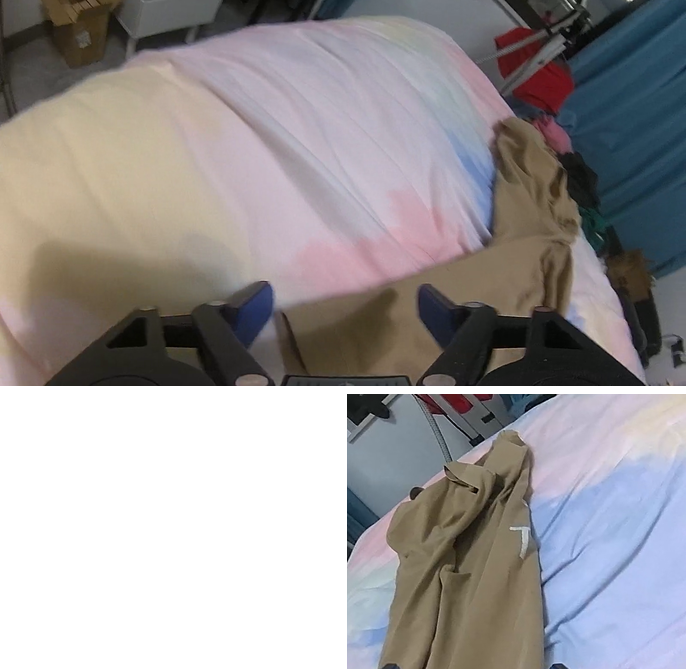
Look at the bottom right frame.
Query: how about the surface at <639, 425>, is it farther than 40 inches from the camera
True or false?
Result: False.
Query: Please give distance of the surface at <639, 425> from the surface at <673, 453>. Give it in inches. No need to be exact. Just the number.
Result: 3
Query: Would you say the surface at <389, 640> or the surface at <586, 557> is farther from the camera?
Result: surface at <389, 640>
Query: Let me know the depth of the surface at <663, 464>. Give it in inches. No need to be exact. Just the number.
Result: 14
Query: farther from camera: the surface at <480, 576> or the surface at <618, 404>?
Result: surface at <618, 404>
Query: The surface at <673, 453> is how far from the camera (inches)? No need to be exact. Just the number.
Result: 14
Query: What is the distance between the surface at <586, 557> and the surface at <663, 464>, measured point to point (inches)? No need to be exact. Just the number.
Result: 5
